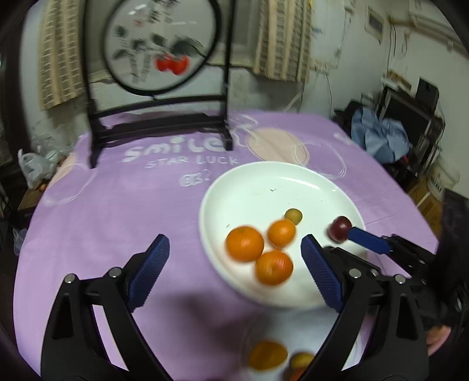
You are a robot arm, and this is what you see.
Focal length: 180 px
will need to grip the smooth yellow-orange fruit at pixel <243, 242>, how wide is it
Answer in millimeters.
43 millimeters
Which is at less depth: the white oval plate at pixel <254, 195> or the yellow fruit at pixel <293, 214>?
the yellow fruit
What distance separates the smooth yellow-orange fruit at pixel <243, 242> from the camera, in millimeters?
190 millimeters
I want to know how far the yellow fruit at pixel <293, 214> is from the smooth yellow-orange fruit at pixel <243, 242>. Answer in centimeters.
9.7 centimeters
